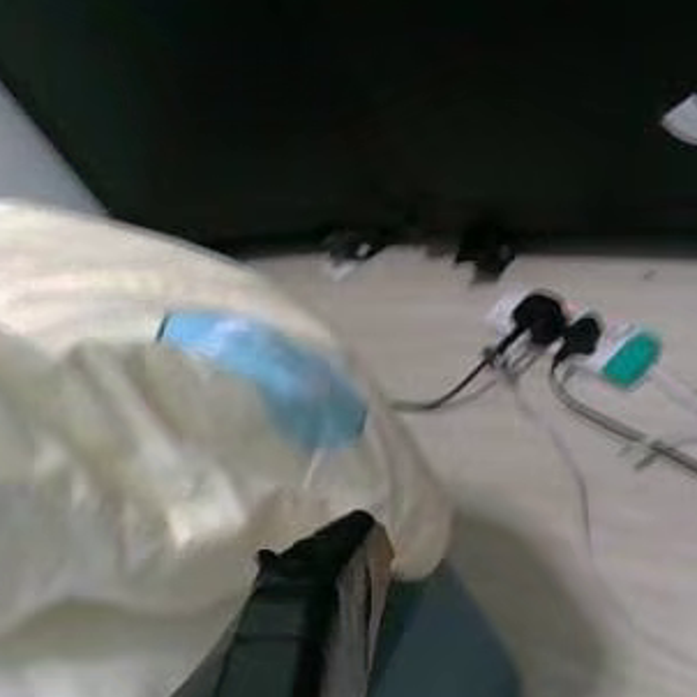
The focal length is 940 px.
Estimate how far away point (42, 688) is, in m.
0.304
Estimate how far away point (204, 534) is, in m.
0.283
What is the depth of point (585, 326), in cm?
86.0
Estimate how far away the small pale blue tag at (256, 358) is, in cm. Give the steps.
Real span ≈ 8.1 cm
Edge pixels: (196, 311), (358, 438)
Span in the image = √((358 − 196)² + (438 − 311)²) = 206 px
Distance from the camera = focal length × real span / span in the image = 940 × 8.1 / 206 = 37.0 cm
